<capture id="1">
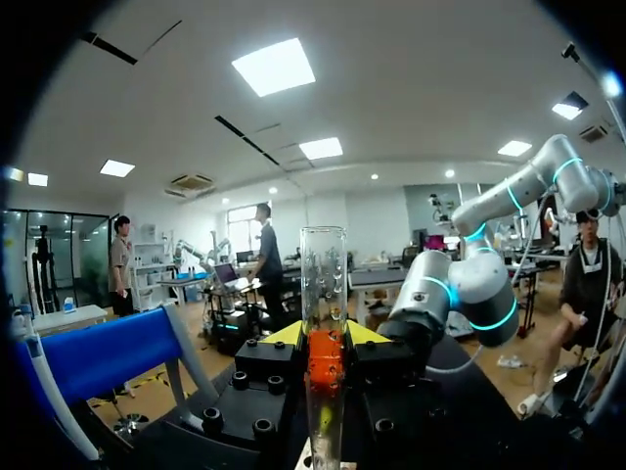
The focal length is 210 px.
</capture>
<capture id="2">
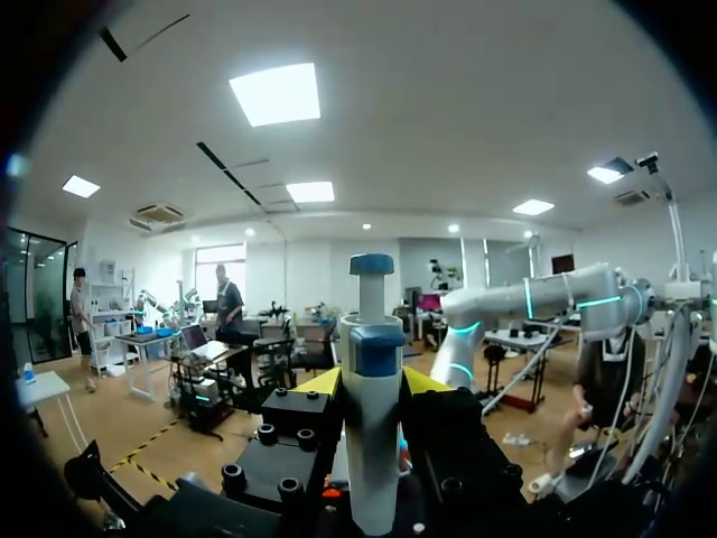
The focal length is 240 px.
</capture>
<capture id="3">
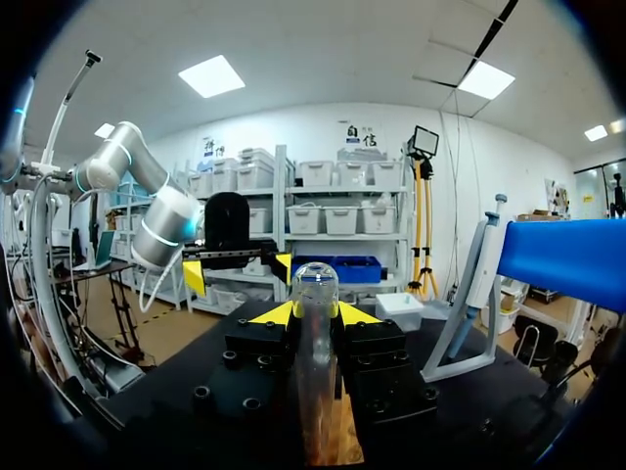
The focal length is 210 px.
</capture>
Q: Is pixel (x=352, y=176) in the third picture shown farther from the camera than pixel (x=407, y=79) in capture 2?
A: Yes.
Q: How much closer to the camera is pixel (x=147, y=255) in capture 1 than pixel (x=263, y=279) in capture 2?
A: 183 centimetres.
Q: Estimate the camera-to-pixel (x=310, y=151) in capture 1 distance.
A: 307 centimetres.
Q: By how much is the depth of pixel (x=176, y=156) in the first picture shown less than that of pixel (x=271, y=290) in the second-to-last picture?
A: 275 centimetres.
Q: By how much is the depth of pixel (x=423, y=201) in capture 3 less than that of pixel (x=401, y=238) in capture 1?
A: 293 centimetres.
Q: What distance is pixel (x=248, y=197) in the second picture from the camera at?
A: 291 centimetres.
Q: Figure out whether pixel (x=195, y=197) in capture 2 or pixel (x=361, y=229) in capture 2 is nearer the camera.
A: Pixel (x=195, y=197) in capture 2.
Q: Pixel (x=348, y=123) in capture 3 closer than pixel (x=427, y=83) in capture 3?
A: No.
